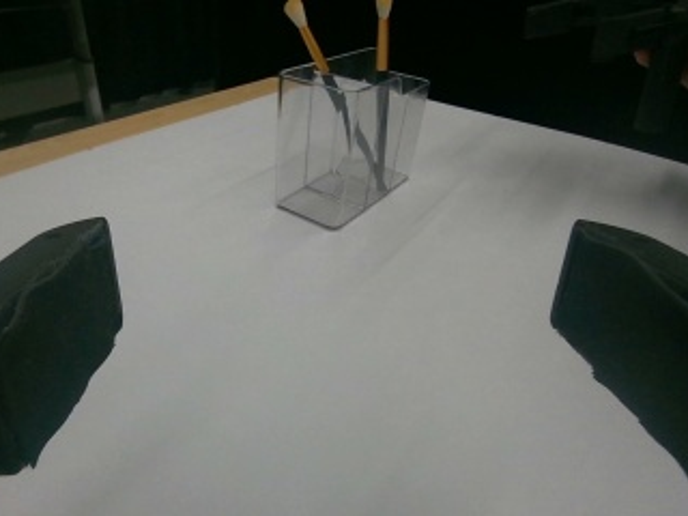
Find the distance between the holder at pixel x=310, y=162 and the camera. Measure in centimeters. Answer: about 33.0cm
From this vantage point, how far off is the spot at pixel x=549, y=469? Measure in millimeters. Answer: about 206mm
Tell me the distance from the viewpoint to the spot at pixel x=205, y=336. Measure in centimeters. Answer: about 24.5cm
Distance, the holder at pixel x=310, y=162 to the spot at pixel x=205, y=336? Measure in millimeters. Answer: about 148mm
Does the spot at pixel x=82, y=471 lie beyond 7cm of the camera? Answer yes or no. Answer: yes
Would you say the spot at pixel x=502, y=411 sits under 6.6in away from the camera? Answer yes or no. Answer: no
